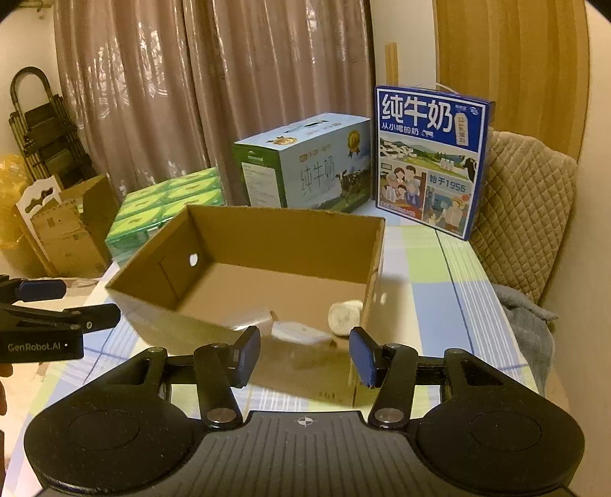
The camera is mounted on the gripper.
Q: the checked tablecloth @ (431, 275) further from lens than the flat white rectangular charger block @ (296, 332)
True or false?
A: true
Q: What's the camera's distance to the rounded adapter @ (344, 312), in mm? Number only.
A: 369
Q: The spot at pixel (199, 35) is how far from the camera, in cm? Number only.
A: 95.9
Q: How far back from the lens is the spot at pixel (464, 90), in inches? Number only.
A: 18.2
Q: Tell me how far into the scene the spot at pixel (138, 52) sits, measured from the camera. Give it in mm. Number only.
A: 1021
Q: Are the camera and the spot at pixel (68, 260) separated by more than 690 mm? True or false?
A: true
